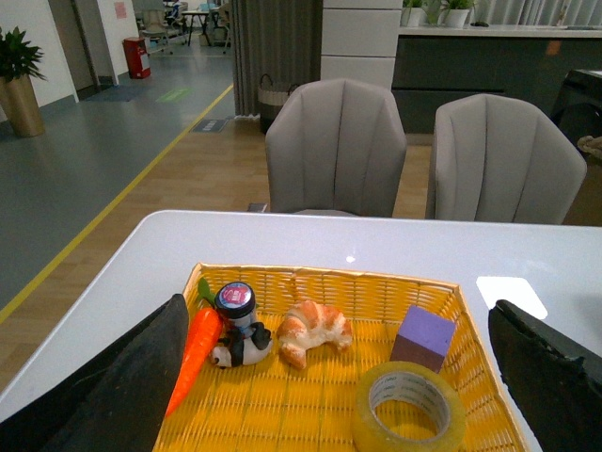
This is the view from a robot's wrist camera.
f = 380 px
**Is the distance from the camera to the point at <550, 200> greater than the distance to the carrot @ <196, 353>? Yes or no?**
Yes

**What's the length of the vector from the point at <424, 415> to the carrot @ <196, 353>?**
26.9 cm

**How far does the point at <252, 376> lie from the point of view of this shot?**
46.1 cm

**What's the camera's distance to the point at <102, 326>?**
54.8 cm

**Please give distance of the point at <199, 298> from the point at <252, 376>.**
12.8 cm

